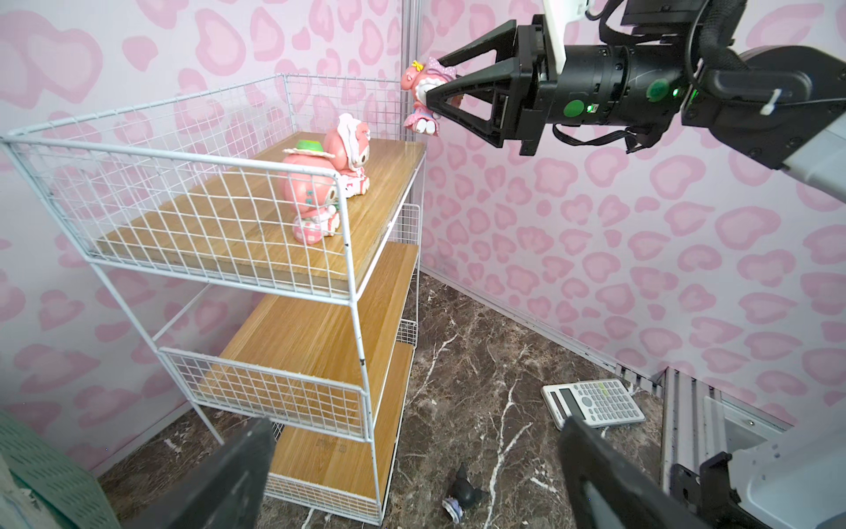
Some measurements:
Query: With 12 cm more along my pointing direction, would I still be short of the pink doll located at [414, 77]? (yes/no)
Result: Yes.
